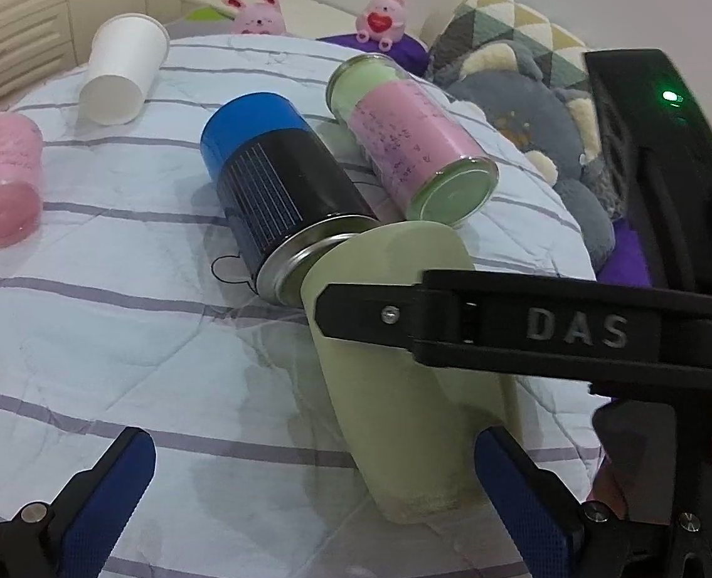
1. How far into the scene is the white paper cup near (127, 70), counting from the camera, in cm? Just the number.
20.9
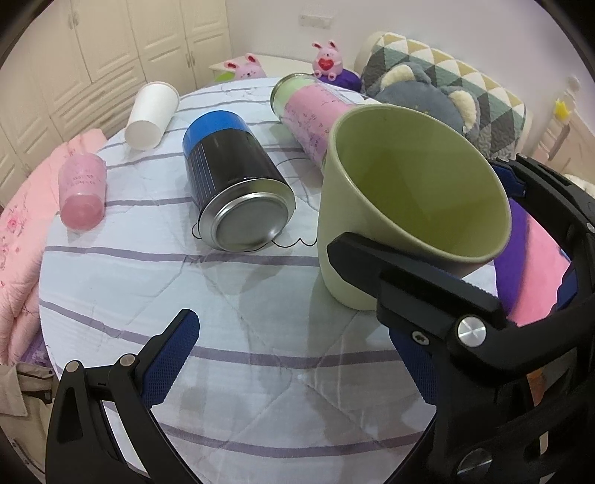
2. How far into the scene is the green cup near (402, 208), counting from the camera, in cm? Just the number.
12.3
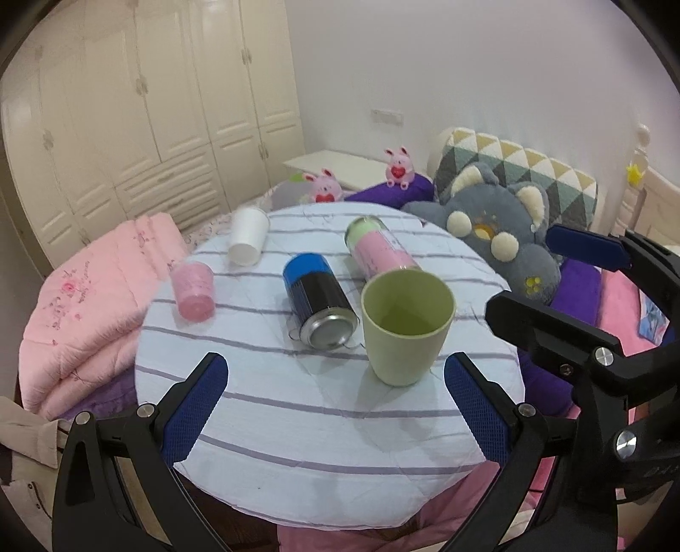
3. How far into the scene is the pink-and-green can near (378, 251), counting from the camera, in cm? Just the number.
31.8
